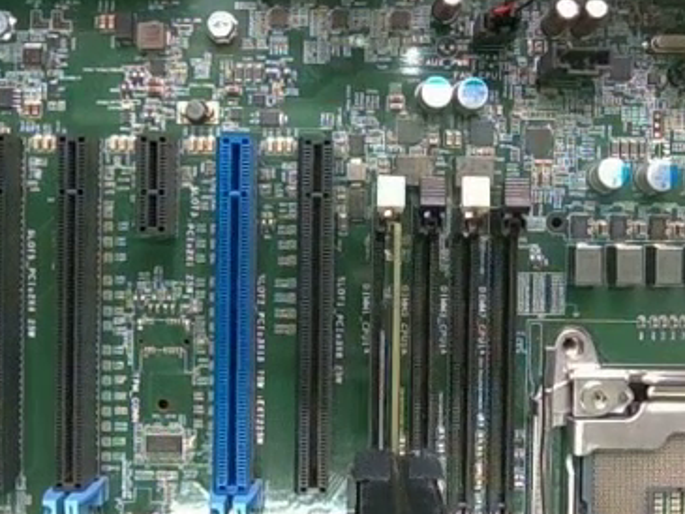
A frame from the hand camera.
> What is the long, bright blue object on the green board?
An expansion card slot
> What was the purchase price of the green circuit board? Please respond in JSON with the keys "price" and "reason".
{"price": null, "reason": "The purchase price cannot be determined from the photo."}
> I'm checking: the bare green motherboard at (318,109) further than 9 centimetres from the camera?
yes
> For this image, is the surface at (10,451) less than 50 centimetres away from the camera?
yes
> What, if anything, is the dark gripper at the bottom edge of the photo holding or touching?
A thin, upright memory module
